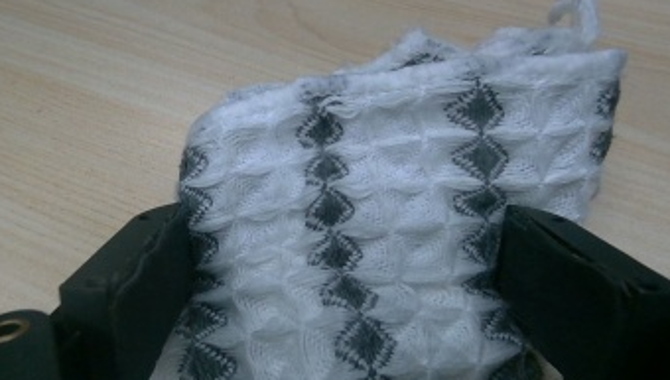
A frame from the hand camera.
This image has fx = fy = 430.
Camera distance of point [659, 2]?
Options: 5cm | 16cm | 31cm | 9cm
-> 16cm
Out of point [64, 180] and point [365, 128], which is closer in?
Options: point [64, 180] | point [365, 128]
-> point [365, 128]
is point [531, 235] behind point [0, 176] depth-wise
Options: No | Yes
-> No
